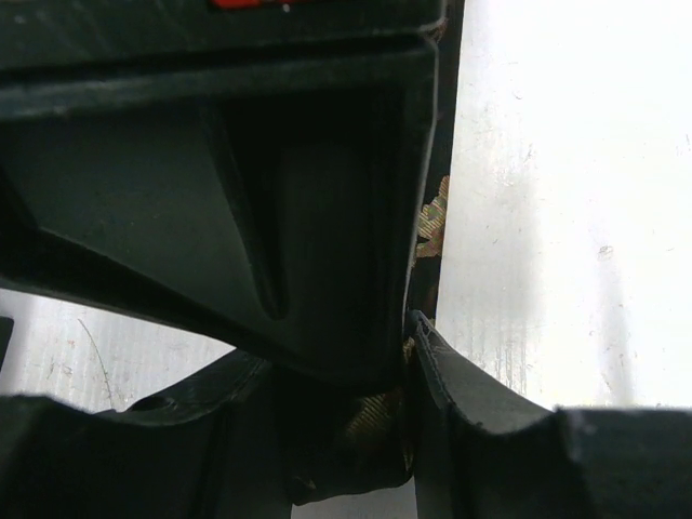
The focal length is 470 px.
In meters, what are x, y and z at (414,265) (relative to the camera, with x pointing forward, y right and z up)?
(0.156, 0.023, -0.002)

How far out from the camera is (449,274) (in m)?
0.156

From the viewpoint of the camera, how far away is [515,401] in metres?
0.075

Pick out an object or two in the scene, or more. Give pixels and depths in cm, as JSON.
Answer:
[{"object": "fabric", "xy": [380, 415], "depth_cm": 11.5}]

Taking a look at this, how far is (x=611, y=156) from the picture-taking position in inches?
6.41

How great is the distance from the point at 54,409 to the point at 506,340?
0.136 meters

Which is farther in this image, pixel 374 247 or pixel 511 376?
pixel 511 376

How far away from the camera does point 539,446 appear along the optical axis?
1.45 inches

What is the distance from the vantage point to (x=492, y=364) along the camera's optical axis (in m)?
0.149

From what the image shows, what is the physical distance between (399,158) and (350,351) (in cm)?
4.5

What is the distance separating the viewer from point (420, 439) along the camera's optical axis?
10.3 cm

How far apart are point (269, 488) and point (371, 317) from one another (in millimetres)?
46

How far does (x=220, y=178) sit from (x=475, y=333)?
0.116 meters

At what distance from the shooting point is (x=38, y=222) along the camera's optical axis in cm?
6.4

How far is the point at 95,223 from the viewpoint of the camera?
2.52 inches

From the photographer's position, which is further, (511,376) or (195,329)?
(511,376)

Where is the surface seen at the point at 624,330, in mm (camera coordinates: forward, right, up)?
(149, 93, -24)

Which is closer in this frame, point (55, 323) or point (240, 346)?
point (240, 346)
